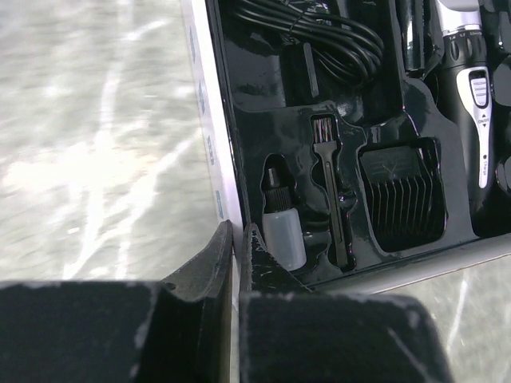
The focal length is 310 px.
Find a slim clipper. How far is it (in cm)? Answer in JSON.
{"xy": [461, 75], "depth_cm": 19.0}
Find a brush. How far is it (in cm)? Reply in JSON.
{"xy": [325, 143], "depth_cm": 17.1}
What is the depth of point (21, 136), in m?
0.178
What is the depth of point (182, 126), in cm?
20.0
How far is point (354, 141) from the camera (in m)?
0.176
